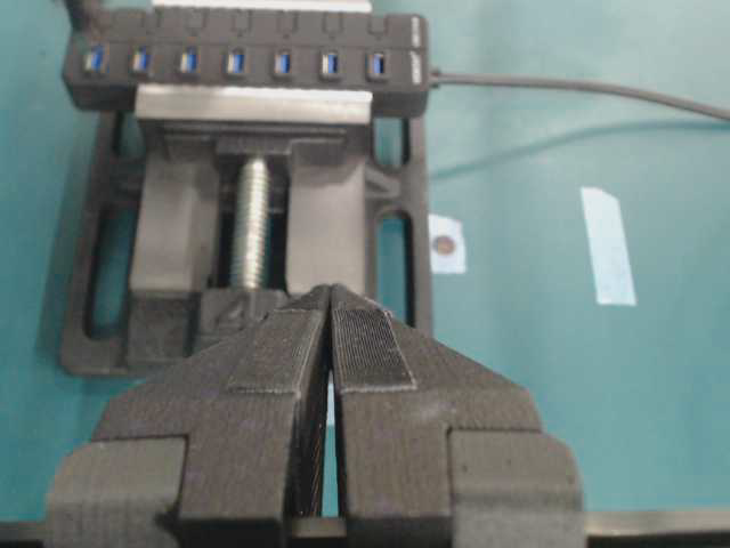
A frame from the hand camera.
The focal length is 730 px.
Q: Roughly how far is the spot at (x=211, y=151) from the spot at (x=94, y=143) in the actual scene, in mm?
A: 82 millimeters
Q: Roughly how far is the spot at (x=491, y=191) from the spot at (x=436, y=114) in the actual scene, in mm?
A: 52 millimeters
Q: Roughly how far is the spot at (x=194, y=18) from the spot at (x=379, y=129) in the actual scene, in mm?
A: 105 millimeters
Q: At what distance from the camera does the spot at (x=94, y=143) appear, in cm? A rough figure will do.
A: 36 centimeters
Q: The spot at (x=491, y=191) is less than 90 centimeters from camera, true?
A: Yes
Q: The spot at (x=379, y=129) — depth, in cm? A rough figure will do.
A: 37 centimeters
